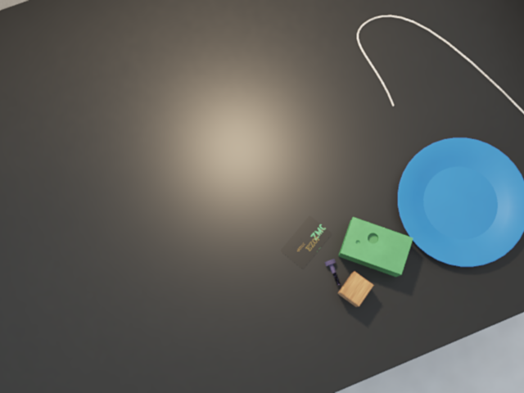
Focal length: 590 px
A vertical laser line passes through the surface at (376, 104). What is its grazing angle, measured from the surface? 90°
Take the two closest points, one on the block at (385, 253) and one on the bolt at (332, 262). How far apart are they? 9 mm
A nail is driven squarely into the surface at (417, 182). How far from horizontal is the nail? 69°
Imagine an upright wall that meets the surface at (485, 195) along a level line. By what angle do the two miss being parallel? 90°
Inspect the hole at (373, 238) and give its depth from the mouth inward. 9 mm
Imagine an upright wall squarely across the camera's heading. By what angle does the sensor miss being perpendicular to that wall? 12°
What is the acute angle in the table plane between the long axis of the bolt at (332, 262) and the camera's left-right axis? 70°
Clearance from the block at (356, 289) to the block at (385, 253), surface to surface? 21 mm
